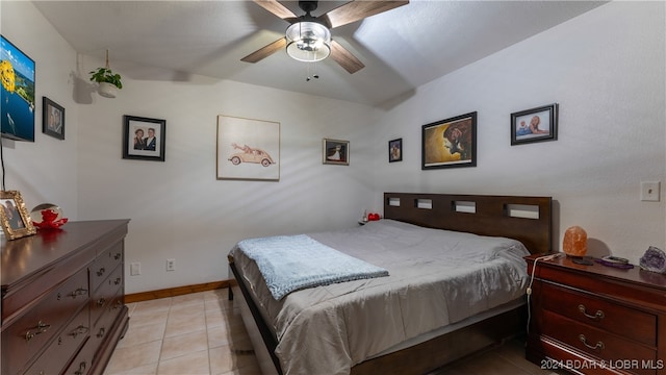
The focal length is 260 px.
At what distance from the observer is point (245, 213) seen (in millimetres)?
3207

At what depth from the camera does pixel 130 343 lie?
1968mm

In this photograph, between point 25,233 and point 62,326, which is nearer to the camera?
point 62,326

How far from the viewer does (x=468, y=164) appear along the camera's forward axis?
2723 millimetres

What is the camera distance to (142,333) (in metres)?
2.10

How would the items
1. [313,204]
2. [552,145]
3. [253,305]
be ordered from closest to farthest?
[253,305] → [552,145] → [313,204]

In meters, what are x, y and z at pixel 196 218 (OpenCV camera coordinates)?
(-1.57, 0.35, 2.96)

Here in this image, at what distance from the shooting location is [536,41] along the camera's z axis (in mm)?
2191

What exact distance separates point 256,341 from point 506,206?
2.33 m

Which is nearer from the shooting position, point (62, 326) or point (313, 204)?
point (62, 326)

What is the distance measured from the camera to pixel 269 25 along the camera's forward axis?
6.76 feet

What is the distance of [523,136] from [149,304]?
3905 millimetres

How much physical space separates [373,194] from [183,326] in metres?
2.88

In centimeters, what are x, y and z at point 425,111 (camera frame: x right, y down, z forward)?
(115, -94, 322)

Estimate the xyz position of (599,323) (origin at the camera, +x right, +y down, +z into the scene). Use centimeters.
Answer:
(154, 78, 149)

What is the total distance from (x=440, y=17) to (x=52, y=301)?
2.73m

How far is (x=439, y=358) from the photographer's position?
1.48 m

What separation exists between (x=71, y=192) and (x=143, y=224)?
0.64 meters

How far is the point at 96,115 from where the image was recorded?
256cm

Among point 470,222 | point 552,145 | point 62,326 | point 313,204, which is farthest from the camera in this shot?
point 313,204

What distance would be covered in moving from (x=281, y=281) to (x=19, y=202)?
142cm

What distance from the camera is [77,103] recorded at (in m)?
2.49

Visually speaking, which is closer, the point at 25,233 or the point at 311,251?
the point at 25,233
